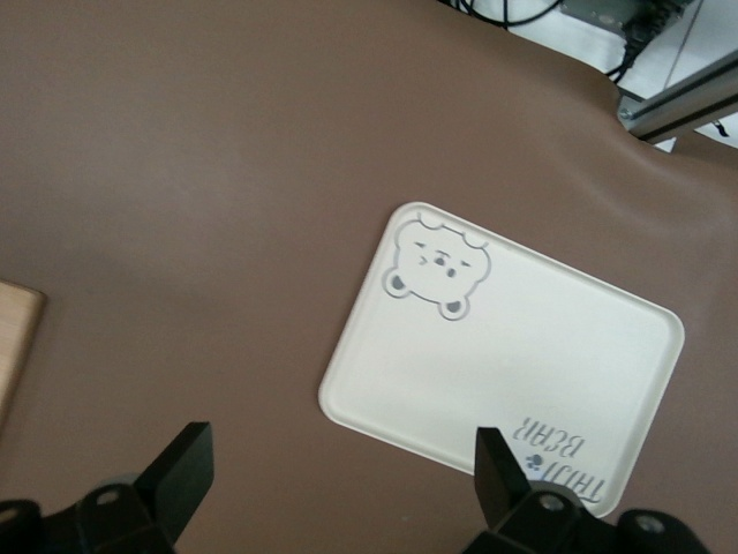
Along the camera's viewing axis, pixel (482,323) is 0.52 meters out.
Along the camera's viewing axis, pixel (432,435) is 0.52 meters out.
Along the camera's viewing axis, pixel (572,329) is 0.53 meters out.
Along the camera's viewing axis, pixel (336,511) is 0.51 meters out.
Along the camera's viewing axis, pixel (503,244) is 0.52 meters out.
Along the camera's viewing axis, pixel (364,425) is 0.51 meters out.
